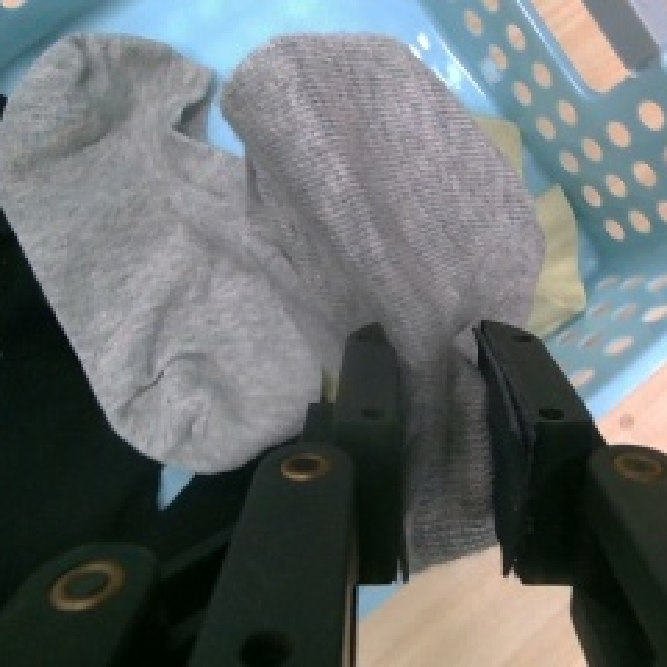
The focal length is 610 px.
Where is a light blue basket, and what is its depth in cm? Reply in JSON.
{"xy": [643, 145], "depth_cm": 18.3}
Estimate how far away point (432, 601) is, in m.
0.241
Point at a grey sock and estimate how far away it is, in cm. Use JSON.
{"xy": [120, 193], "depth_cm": 19.4}
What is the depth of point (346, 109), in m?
0.097
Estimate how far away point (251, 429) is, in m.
0.197
